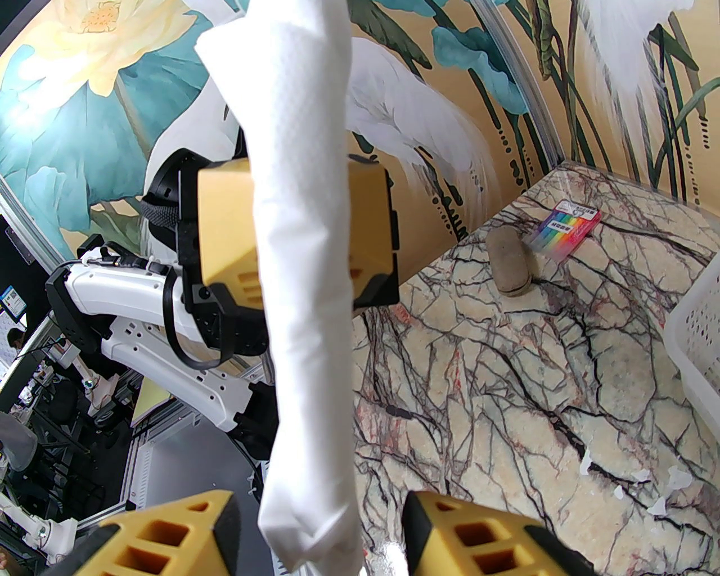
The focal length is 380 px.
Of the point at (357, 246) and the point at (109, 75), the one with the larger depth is the point at (109, 75).
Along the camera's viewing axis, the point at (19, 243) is 638mm out.
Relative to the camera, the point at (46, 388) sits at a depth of 2638mm.
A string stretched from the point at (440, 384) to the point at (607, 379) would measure 234mm.
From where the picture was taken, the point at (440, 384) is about 487mm away.
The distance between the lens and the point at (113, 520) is 60mm.
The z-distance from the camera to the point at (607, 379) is 326mm.
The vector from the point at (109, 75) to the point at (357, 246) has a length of 673mm.
